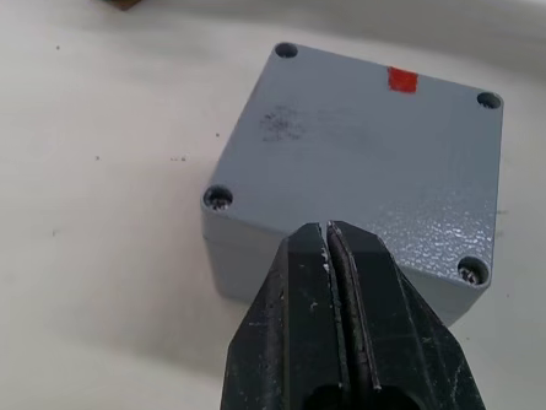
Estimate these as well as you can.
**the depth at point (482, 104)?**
6 in

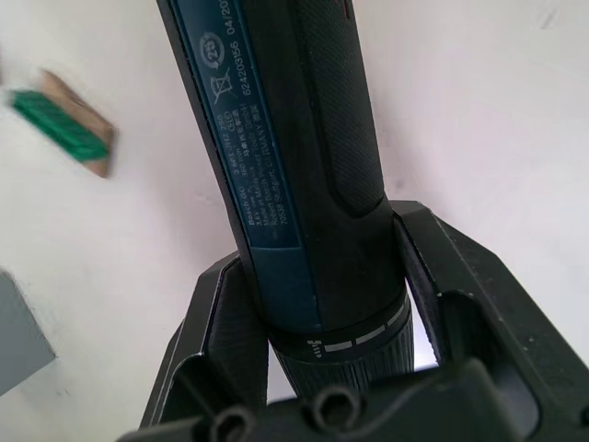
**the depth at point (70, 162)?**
7 in

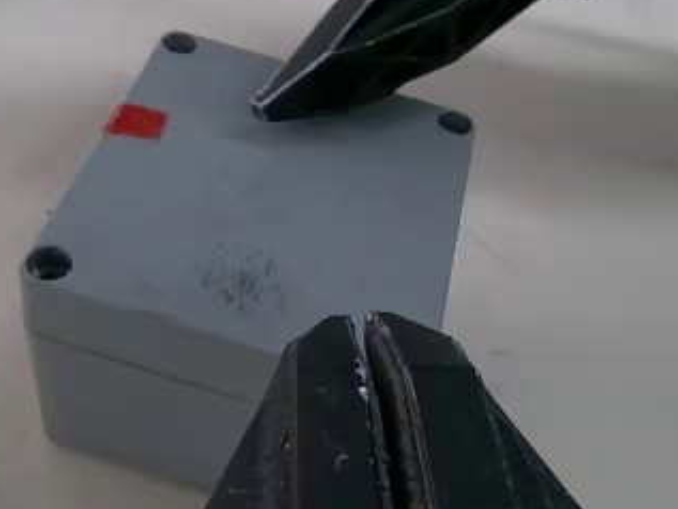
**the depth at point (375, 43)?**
7 in

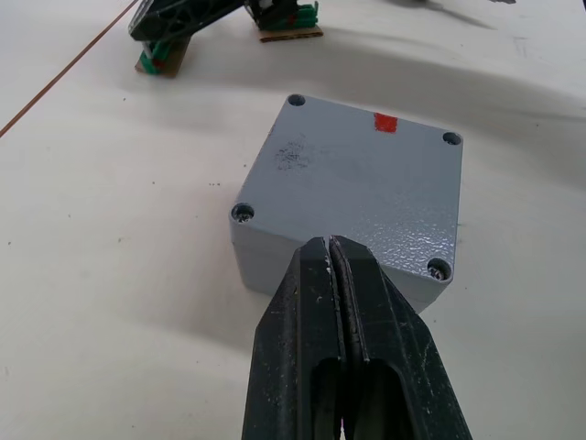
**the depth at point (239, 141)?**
8 in

